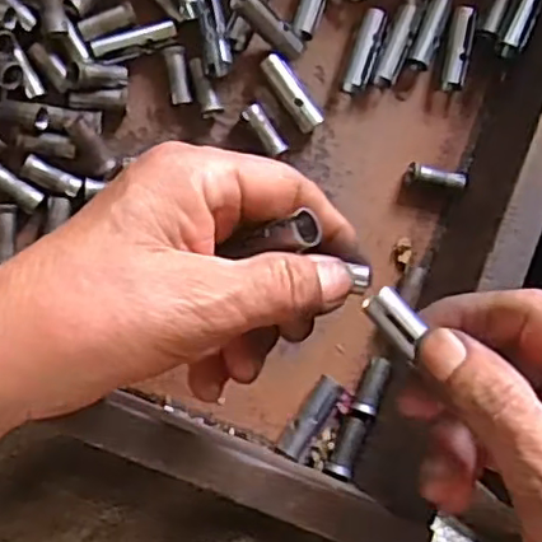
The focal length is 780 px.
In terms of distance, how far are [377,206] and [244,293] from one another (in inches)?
5.70

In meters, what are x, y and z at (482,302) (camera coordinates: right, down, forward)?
(0.068, 0.010, 0.255)

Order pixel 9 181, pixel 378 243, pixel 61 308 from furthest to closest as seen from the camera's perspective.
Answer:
pixel 378 243 > pixel 9 181 > pixel 61 308

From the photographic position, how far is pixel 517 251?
1.001ft

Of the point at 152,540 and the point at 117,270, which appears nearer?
the point at 117,270

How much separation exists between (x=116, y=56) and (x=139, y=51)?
1.0 cm

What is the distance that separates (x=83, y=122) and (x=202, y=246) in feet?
0.358

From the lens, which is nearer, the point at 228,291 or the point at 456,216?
the point at 228,291

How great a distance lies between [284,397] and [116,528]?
0.088 meters

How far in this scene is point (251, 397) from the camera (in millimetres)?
338

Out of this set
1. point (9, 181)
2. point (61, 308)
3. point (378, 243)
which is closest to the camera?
point (61, 308)

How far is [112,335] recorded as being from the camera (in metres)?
0.208

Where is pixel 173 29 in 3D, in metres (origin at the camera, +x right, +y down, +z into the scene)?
(-0.042, -0.104, 0.329)

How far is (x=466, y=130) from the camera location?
361 mm

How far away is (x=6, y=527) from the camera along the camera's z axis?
319 millimetres

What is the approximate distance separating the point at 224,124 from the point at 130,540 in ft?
0.591

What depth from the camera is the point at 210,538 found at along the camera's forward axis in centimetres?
33.4

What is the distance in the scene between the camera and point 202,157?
23.6 cm

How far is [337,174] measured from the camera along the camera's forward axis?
35.0cm

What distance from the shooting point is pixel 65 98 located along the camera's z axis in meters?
0.319

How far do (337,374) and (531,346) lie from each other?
110mm

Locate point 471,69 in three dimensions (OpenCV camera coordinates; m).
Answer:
(0.092, -0.093, 0.360)

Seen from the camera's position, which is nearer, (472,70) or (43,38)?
(43,38)
